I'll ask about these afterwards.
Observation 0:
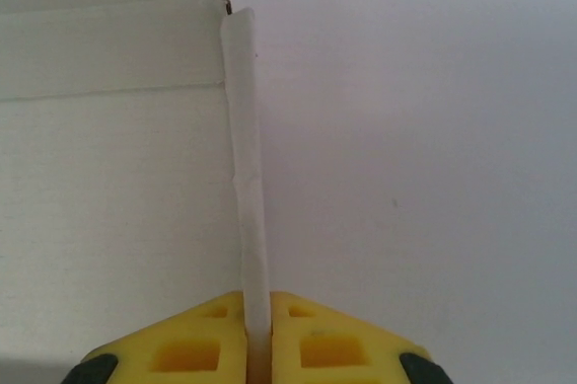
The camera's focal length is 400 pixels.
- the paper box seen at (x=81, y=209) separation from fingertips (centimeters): 5.7
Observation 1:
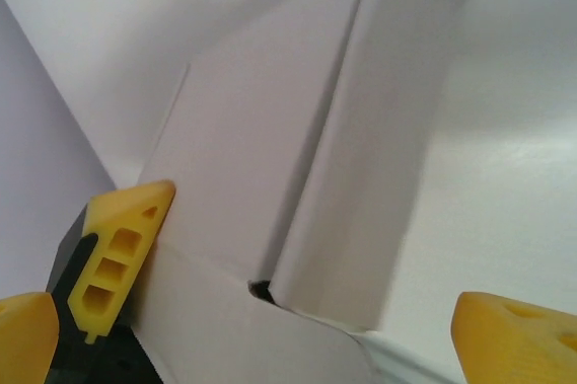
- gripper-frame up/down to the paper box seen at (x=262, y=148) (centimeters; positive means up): 2.9
